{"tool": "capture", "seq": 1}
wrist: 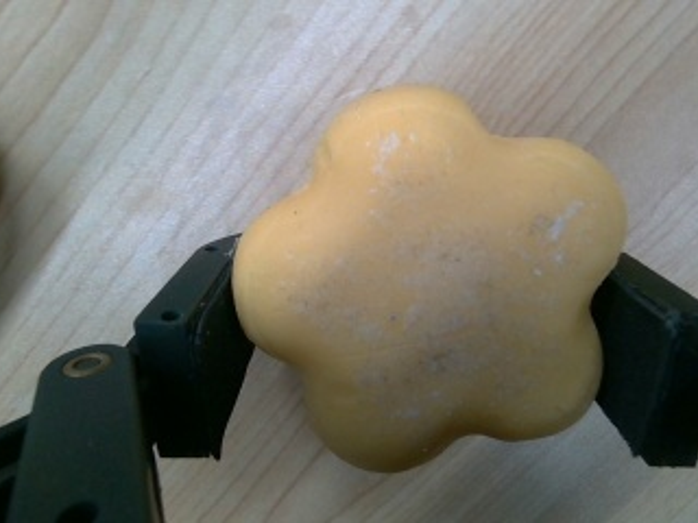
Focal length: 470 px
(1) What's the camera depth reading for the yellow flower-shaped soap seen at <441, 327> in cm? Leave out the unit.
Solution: 7.1
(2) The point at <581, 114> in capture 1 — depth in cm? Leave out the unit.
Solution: 10.3
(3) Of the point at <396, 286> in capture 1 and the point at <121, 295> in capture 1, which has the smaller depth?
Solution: point at <396, 286> in capture 1
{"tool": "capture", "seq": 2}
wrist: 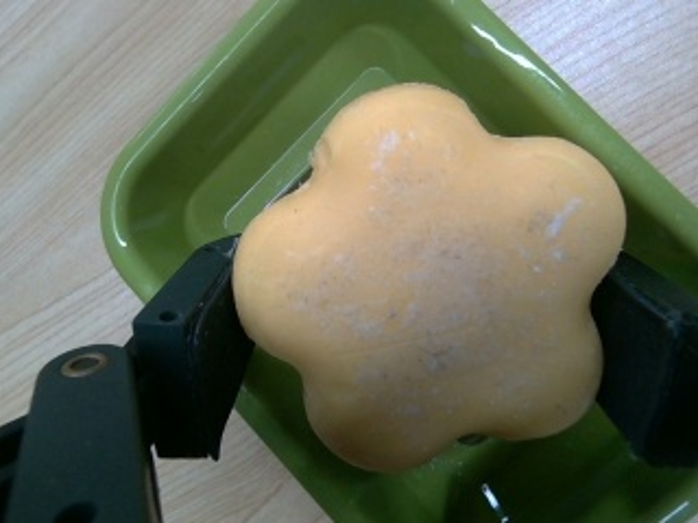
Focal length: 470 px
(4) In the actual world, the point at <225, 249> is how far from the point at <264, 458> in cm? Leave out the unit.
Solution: 7.6
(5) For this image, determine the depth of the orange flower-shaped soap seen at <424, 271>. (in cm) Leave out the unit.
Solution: 6.8
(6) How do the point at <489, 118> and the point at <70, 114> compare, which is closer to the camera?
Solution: point at <489, 118>
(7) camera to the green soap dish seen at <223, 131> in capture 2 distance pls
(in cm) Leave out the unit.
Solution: 11.0
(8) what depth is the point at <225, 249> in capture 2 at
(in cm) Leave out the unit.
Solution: 8.9
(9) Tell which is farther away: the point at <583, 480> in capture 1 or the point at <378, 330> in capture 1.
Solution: point at <583, 480> in capture 1
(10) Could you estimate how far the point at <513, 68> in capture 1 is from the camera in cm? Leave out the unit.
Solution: 10.2
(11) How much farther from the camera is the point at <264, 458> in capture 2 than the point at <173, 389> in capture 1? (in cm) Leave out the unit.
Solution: 6.5
